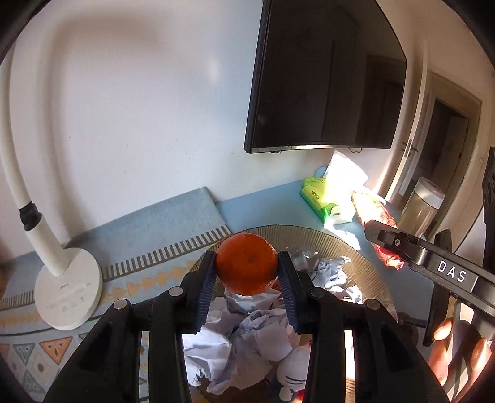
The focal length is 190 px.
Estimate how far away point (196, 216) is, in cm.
36.6
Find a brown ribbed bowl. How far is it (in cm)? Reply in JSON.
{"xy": [334, 245], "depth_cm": 26.7}
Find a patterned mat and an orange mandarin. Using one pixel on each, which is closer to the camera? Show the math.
Patterned mat: at (148, 257), depth ≈ 28.6 cm
Orange mandarin: at (247, 263), depth ≈ 10.1 cm
Comparison: 10.1 < 28.6
Closer to the camera: orange mandarin
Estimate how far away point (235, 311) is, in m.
0.173
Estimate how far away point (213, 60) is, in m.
0.248
